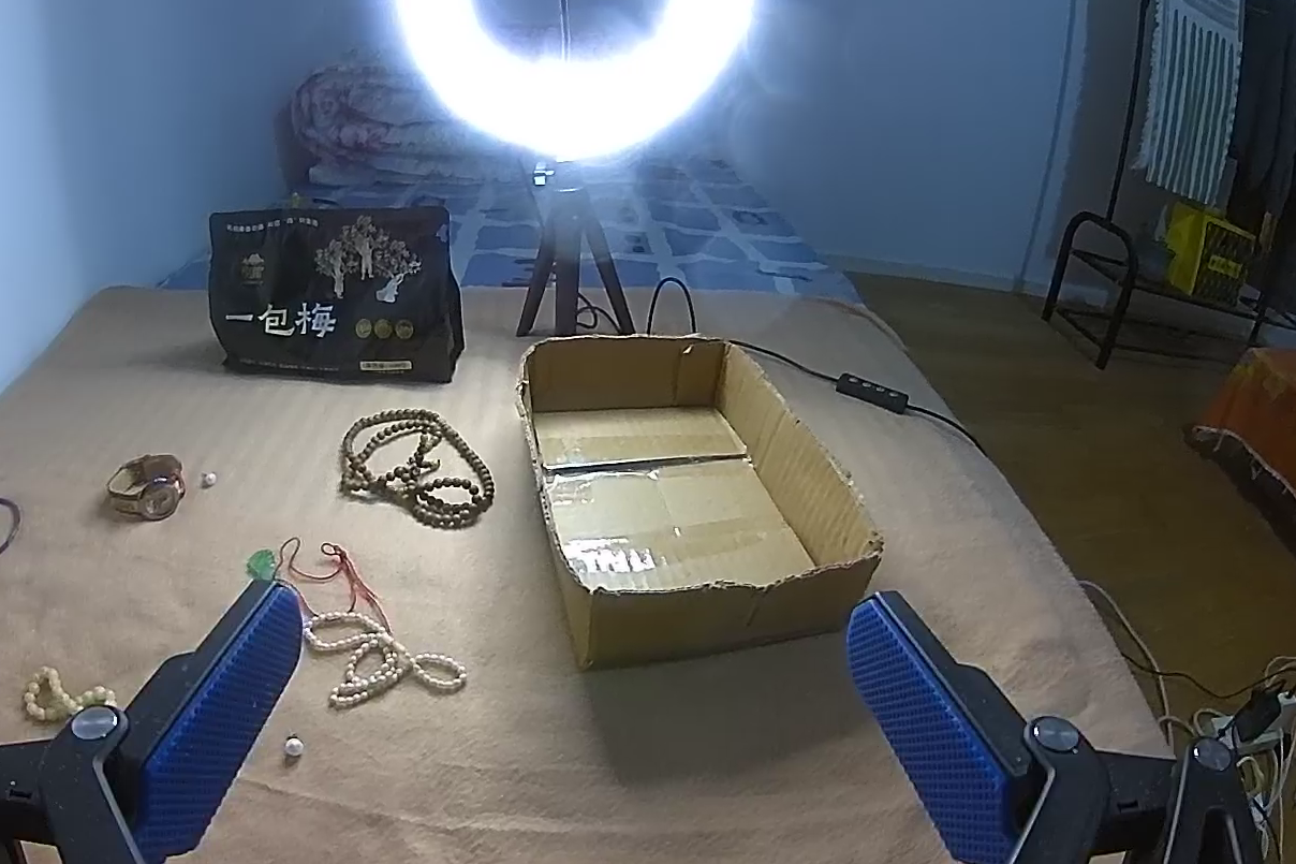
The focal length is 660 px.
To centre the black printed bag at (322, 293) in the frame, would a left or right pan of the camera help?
left

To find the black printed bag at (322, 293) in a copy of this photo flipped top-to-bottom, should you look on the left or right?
left

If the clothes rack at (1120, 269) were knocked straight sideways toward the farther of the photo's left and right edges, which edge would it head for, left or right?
left

